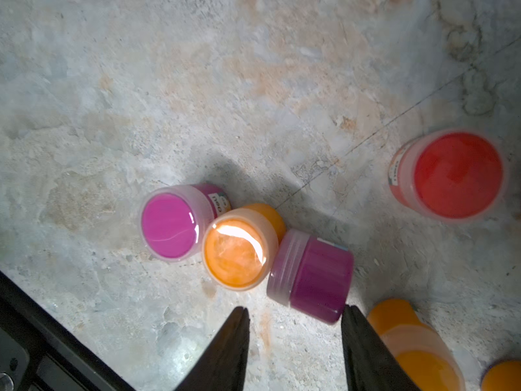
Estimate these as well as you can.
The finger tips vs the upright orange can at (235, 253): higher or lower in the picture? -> lower
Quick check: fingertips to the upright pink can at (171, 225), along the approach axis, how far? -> around 22 millimeters
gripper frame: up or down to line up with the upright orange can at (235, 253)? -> up
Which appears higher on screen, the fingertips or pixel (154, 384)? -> the fingertips
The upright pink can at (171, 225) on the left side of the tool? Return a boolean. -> true
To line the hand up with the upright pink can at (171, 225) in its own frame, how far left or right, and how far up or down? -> left by 56 millimeters, up by 30 millimeters
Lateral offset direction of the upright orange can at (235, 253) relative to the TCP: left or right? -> left
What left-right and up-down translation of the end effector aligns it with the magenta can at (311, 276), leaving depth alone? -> right by 9 millimeters, up by 16 millimeters
